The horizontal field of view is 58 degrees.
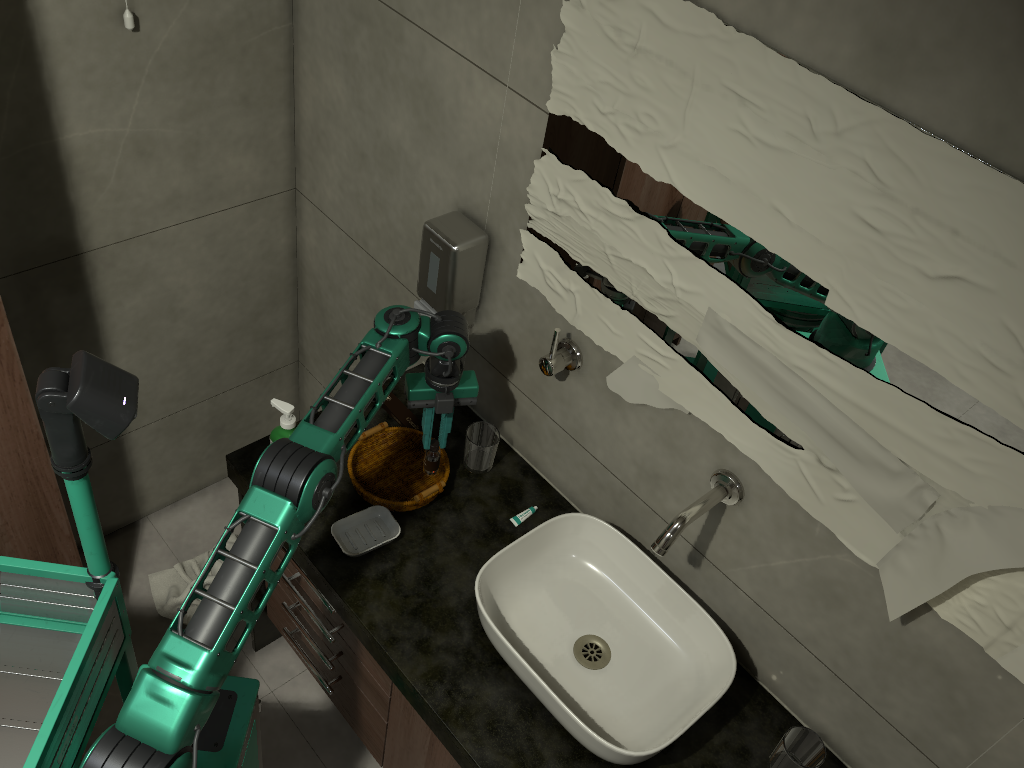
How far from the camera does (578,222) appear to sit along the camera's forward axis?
61.84 inches

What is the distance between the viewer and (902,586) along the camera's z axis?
4.345 feet

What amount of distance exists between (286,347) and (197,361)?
0.282 metres

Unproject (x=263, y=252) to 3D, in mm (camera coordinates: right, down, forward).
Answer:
(-644, -341, 2377)

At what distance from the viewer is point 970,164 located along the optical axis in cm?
104.6

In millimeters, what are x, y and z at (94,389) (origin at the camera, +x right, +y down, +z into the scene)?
(-522, 7, 1146)

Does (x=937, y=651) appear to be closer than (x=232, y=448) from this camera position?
Yes

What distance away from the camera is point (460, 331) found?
155.9cm

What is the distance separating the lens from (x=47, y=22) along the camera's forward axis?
1679mm

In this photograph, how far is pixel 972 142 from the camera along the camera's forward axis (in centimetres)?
104.1

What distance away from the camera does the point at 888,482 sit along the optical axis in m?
1.298

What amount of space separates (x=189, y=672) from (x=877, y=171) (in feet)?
3.647

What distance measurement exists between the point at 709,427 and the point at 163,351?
1.479m

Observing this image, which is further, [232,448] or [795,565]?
[232,448]

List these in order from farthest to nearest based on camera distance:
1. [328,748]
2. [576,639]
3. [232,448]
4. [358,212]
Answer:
[232,448]
[328,748]
[358,212]
[576,639]

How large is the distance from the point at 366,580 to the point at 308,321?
1.048 metres

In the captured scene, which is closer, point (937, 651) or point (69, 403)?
point (69, 403)

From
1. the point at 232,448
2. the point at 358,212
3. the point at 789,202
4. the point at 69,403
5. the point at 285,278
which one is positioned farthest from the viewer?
the point at 232,448

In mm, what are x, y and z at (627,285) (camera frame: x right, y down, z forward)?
(195, -166, 1545)

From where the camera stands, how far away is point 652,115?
135.9cm

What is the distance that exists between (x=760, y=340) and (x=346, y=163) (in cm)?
112.2

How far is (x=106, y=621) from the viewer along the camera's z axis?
1422 millimetres

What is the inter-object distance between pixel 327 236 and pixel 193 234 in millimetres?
316
